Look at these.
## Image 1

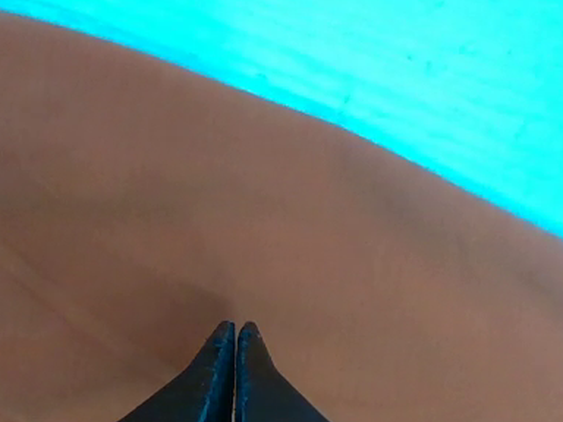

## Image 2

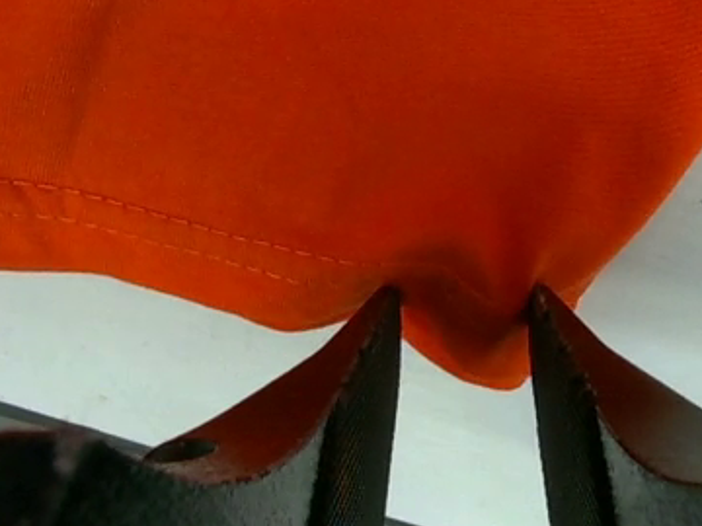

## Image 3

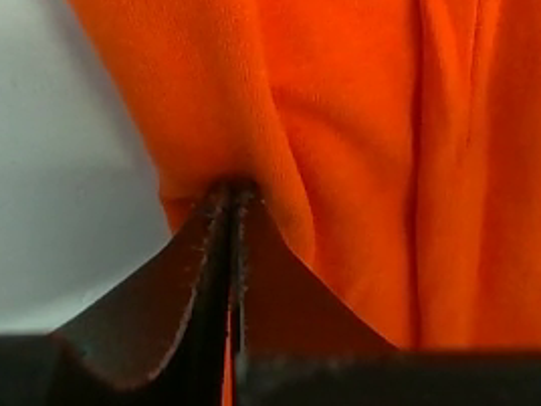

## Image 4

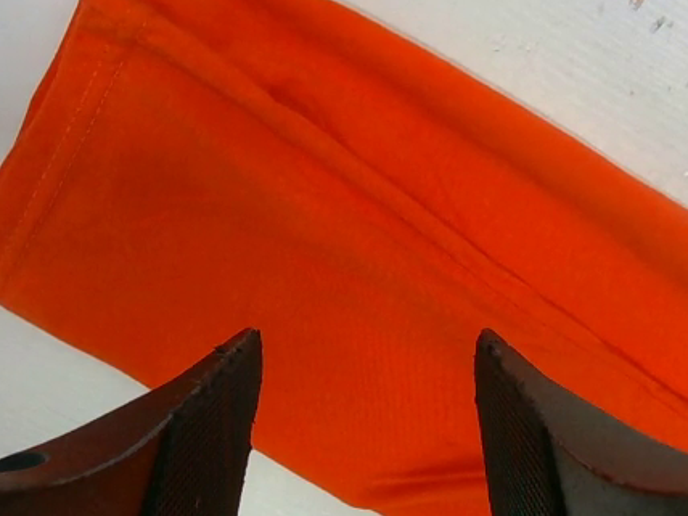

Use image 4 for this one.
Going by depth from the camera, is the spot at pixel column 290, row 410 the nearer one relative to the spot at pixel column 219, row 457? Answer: Nope
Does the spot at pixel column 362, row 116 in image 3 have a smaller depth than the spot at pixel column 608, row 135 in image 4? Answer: Yep
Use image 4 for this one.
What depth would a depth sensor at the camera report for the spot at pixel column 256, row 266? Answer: 10.2 in
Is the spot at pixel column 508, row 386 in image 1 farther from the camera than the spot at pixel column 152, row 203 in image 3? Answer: Yep
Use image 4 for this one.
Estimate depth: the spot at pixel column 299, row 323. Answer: 10.4 in
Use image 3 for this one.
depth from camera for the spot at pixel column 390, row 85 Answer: 5.9 in
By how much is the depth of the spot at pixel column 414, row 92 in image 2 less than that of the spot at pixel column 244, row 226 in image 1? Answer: 1.0 in
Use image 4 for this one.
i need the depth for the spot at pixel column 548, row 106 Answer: 10.1 in
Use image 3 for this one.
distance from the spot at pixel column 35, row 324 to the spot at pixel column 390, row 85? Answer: 3.2 in
